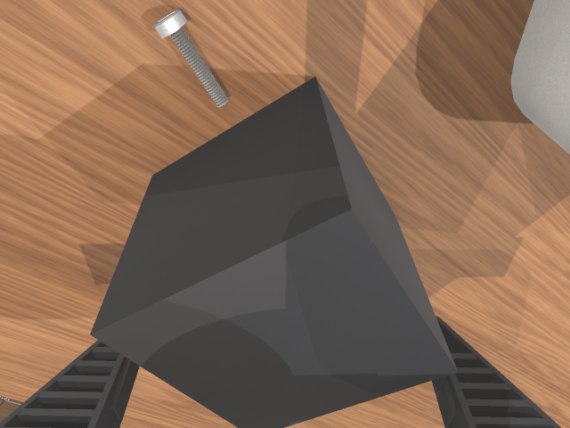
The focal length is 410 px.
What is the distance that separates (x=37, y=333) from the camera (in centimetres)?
18.1

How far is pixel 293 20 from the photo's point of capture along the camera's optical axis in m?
0.104

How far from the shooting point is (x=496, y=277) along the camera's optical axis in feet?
0.556

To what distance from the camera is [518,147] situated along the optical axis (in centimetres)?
13.1

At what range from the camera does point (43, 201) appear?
13.6 cm

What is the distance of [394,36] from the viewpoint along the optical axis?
108mm

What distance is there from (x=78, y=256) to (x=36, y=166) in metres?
0.040

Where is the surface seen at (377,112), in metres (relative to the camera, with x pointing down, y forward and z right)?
(-0.030, 0.121, 0.027)

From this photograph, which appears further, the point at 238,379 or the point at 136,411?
the point at 136,411

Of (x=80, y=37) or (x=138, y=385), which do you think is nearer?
(x=80, y=37)

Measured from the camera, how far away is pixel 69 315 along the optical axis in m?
0.174

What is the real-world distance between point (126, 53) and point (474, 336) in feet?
0.619

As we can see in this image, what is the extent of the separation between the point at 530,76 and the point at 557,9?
16 millimetres

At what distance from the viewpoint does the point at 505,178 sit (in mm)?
138

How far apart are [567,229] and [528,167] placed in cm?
3.8

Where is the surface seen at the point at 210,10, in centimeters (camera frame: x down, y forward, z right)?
(-5.1, 10.2, -1.9)

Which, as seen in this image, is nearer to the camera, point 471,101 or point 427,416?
point 471,101

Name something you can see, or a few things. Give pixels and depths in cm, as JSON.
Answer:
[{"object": "bolt", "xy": [191, 53], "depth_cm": 10.4}, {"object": "block", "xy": [273, 275], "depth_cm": 7.6}]
